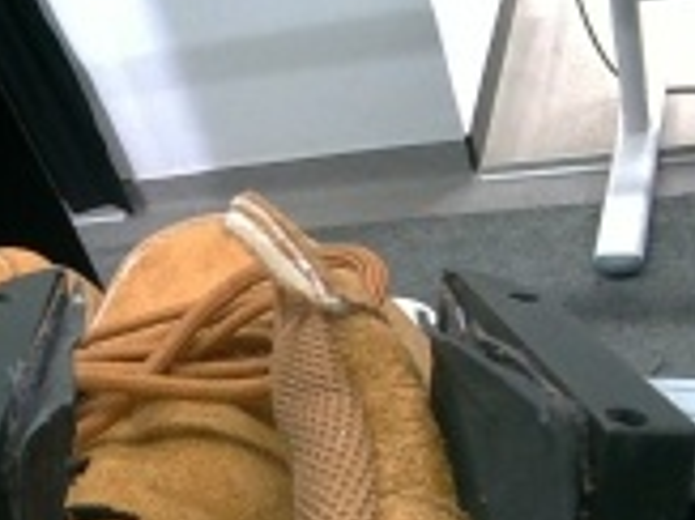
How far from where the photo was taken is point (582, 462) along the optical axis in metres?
0.080

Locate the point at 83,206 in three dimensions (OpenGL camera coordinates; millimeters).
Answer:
(-579, 118, -1976)

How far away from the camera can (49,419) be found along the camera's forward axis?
0.082 meters

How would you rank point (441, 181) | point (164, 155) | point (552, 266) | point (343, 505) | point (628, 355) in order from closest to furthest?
point (343, 505) < point (628, 355) < point (552, 266) < point (441, 181) < point (164, 155)

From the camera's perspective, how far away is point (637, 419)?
0.081 metres

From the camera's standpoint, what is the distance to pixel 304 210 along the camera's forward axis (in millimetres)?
1855

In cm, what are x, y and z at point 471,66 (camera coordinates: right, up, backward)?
(22.3, 36.5, -183.1)

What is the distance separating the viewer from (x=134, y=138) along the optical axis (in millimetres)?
1938

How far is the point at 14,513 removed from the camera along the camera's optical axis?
0.234 ft

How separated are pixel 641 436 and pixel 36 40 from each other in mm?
1826

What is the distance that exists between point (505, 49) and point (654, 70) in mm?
357

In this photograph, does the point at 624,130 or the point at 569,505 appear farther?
the point at 624,130

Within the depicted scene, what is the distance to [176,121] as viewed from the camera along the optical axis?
1.885 m

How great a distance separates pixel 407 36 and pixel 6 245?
778 millimetres

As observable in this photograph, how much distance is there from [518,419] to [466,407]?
1.1cm

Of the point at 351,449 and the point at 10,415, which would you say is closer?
the point at 10,415

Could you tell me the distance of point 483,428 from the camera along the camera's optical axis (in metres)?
0.094

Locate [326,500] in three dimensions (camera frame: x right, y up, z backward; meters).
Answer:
(-0.003, -0.026, -0.102)

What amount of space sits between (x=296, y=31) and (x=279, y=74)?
9.9cm

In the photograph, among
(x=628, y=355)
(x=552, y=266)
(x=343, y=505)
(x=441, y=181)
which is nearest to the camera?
(x=343, y=505)

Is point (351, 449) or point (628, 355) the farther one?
point (628, 355)

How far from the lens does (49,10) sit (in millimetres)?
1741

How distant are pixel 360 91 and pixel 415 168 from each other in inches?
7.42
